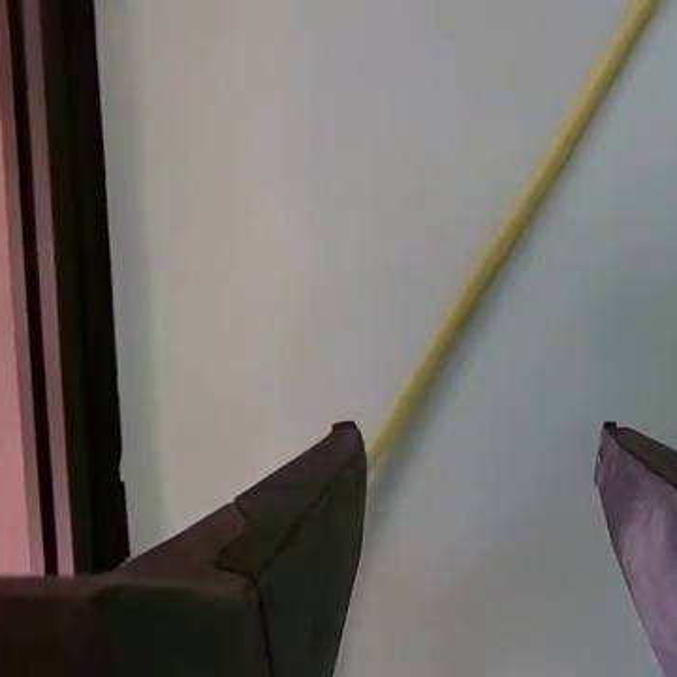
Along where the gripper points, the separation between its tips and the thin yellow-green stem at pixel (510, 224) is 3 cm.
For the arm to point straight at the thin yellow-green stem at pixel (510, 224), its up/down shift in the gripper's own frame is 4 cm up.
